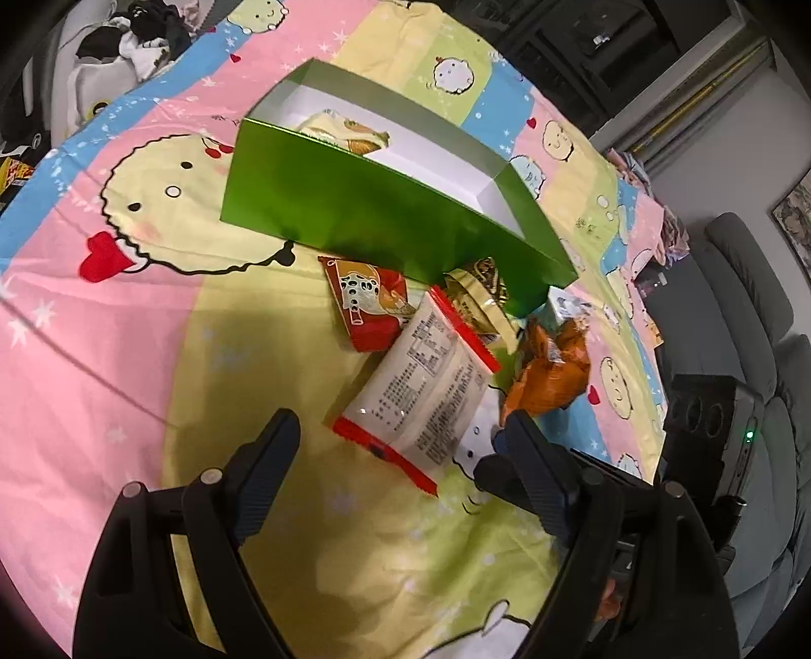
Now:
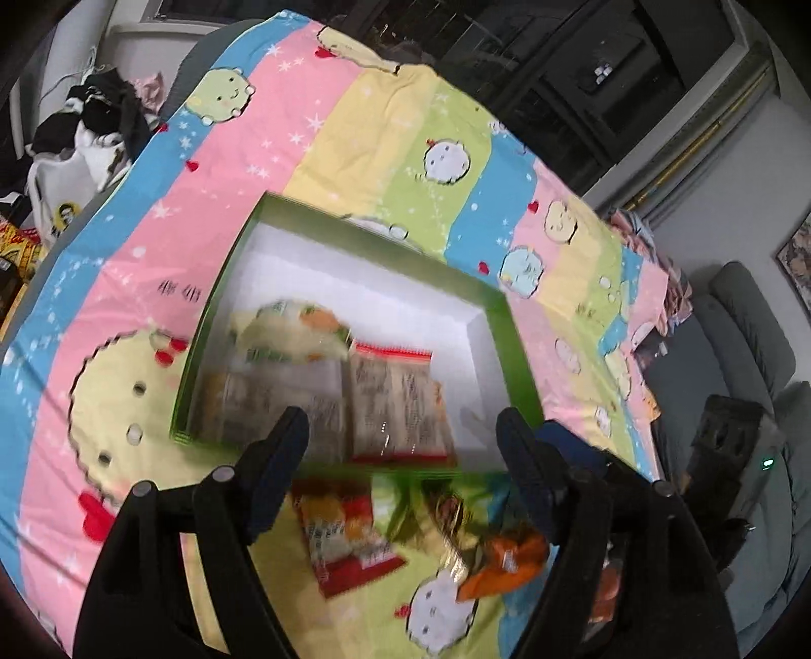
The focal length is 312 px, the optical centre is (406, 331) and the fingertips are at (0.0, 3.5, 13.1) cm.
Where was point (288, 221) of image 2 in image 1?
[327, 82]
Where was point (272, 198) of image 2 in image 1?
[318, 62]
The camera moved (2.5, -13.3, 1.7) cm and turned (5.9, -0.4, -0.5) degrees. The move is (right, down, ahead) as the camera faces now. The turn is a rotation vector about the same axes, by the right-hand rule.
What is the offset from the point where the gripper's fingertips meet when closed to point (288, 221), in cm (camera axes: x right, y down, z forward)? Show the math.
Match in image 1: (327, 82)
Lens distortion: too large to triangulate
Estimated depth ~ 24.0 cm
Right of the camera ~ -10.1 cm
Down from the camera ~ -9.4 cm
From the fingertips = (right, down, depth) - fingertips = (-10.1, -9.4, 24.0) - (0.0, 3.5, 13.1) = (-10.1, -12.9, 10.9) cm
Between the fingers? no
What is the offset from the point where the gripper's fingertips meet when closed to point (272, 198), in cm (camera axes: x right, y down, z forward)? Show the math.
Match in image 1: (318, 62)
Lens distortion: too large to triangulate
Estimated depth ~ 21.9 cm
Right of the camera ~ -10.8 cm
Down from the camera ~ -10.7 cm
From the fingertips = (right, down, depth) - fingertips = (-10.8, -10.7, 21.9) - (0.0, 3.5, 13.1) = (-10.8, -14.2, 8.8) cm
Between the fingers? no
